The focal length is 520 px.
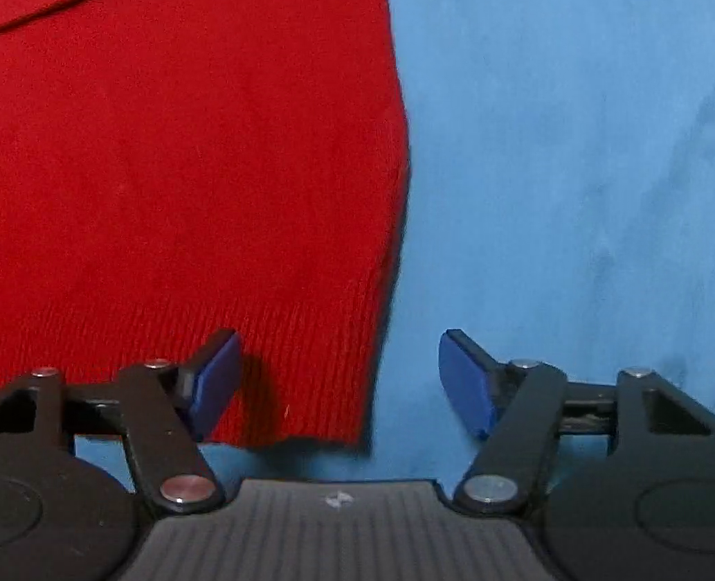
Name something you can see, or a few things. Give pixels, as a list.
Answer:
- blue sheet [640, 102]

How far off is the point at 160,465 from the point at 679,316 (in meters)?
0.167

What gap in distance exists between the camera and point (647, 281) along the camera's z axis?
0.538ft

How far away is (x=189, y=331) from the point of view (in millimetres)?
162

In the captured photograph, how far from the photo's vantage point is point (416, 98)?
0.221 m

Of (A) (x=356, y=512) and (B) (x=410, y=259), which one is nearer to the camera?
(A) (x=356, y=512)

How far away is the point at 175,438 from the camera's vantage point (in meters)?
0.074

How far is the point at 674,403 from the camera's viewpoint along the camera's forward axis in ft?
0.265

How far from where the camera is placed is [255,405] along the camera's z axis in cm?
14.9

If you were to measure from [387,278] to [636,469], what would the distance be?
0.123 meters

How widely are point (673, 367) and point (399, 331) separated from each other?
0.096 metres

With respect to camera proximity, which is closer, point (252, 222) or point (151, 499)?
point (151, 499)

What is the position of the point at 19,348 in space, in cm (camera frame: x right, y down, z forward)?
(-12.9, 2.5, 16.7)

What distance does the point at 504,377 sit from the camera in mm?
103

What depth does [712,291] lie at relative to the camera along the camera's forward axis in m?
0.157

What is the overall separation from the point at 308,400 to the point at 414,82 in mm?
156

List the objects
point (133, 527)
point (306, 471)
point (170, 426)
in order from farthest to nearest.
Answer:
point (306, 471) → point (170, 426) → point (133, 527)

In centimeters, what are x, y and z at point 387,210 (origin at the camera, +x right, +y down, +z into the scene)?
(1.1, -3.0, 18.9)
